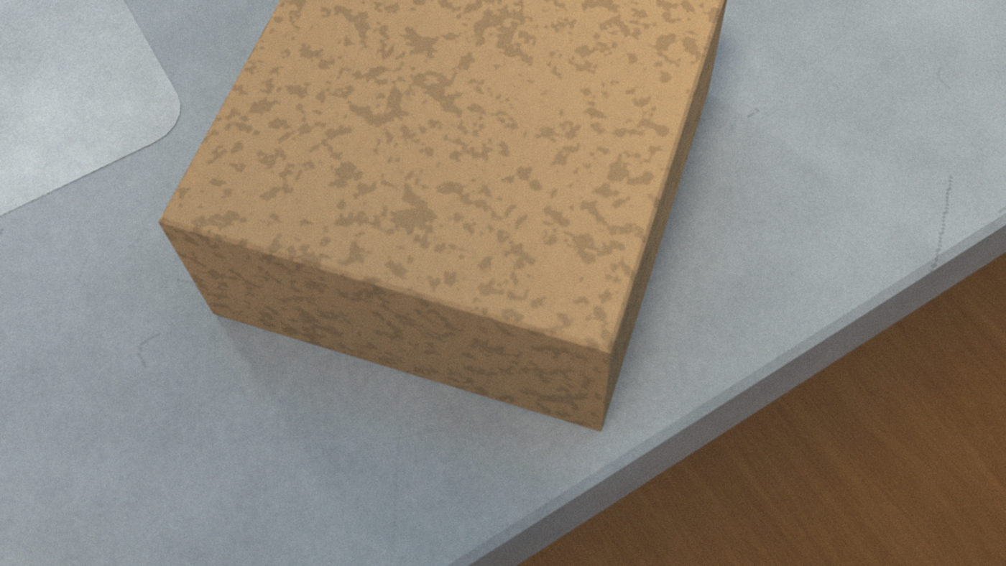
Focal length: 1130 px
Relative to the camera, the box at pixel (452, 185) sits at a depth of 23.1 centimeters.
The distance from the camera to the surface at (711, 87) exceeds that to the surface at (585, 396) by 5.9 centimeters.
Relative to the camera, the surface at (741, 134) sits at a depth of 28.7 centimeters.
